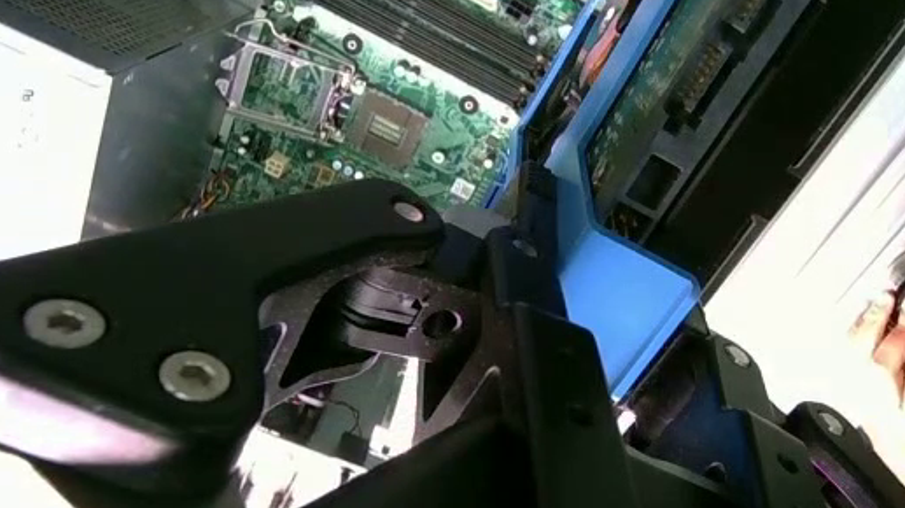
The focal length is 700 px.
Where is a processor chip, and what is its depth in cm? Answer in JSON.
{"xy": [385, 130], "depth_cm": 42.6}
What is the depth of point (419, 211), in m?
0.11
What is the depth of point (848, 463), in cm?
11.2
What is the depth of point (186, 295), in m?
0.07
